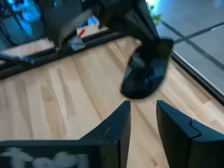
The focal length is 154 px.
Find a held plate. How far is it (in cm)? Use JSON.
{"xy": [145, 76], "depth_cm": 22.2}
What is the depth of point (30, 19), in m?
2.14
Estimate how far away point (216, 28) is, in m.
2.27
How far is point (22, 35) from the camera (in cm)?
208.2
